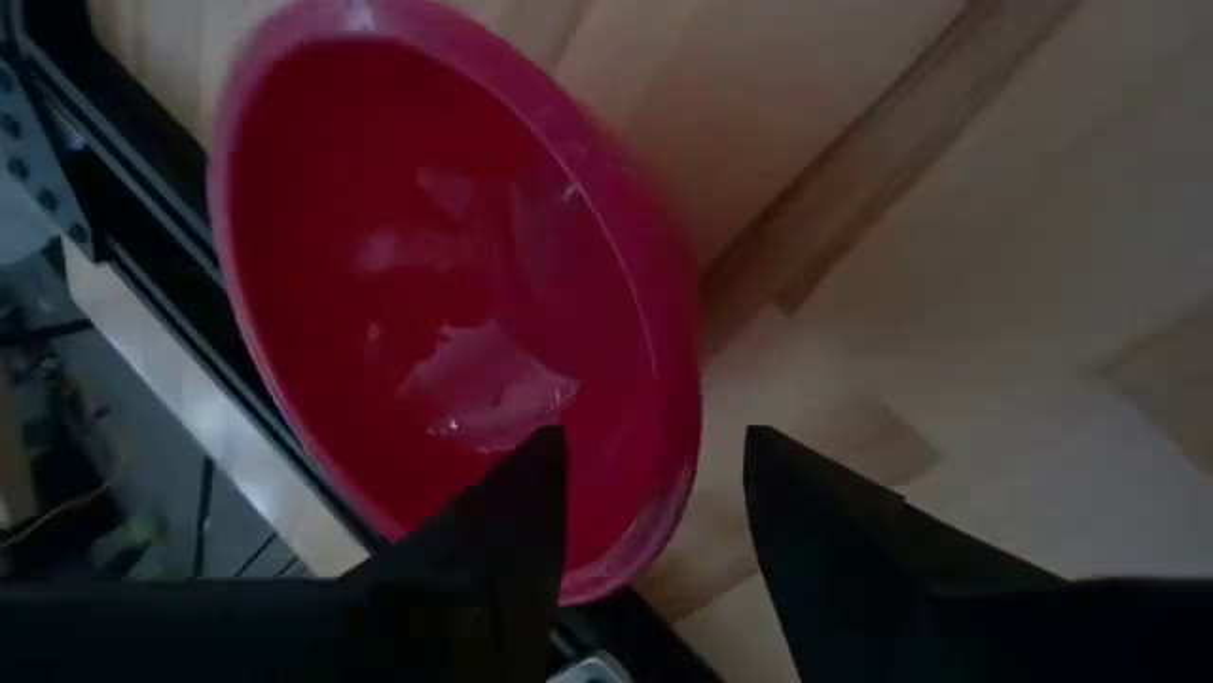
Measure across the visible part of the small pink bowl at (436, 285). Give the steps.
True size ≈ 11.0 cm
Edges: (249, 42), (662, 545)
Size in pixels = √((662 - 249)² + (545 - 42)²) = 651 px
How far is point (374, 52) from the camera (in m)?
0.106
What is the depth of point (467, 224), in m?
0.142
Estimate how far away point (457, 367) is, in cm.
15.2
